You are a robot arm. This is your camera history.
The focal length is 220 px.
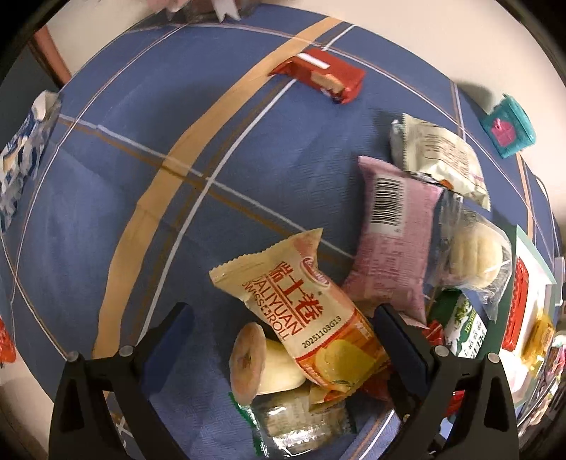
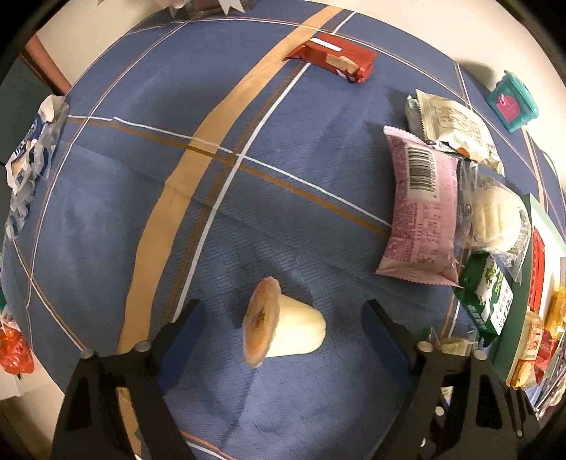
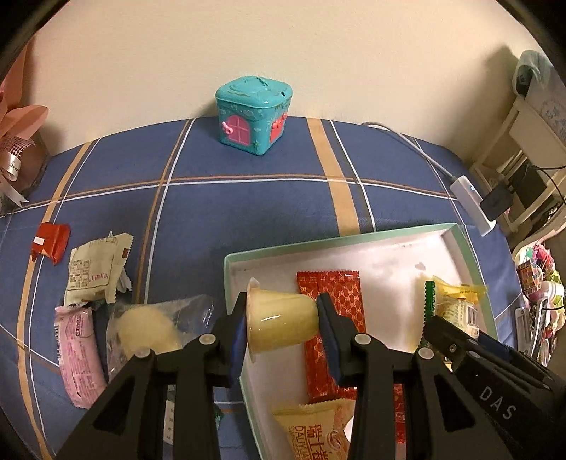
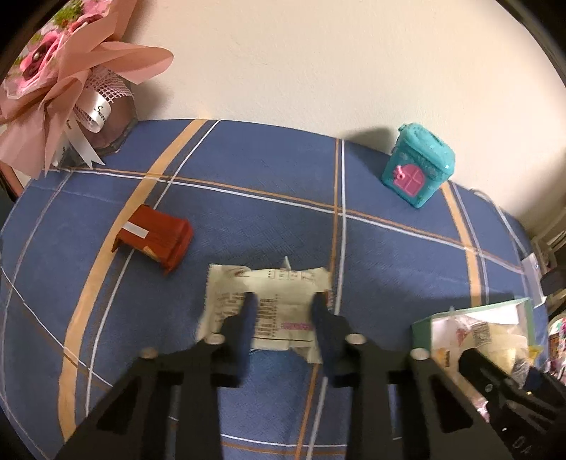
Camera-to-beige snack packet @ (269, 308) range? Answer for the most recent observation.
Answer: The depth is 0.125 meters.
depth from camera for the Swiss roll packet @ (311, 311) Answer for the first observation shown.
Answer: Around 0.089 meters.
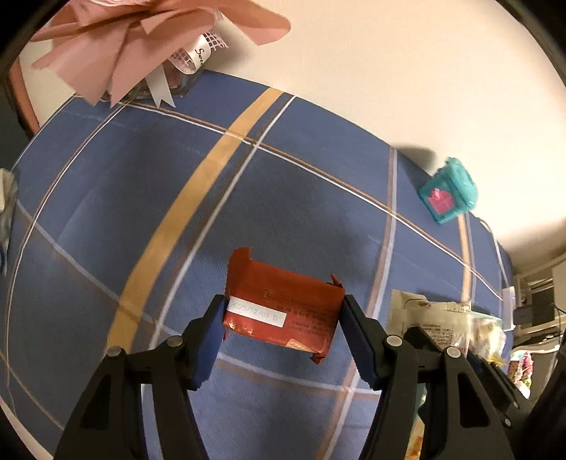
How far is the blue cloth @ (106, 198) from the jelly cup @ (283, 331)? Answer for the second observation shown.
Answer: It's about 0.172 meters.
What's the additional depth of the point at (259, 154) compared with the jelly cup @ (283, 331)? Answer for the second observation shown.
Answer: The point at (259, 154) is 0.051 meters farther back.
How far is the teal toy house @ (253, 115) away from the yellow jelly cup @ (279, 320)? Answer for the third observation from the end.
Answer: 0.213 meters
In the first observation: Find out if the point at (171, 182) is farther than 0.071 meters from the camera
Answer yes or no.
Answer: Yes.
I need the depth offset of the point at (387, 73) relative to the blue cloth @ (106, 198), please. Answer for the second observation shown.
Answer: Around 0.023 meters, I think.
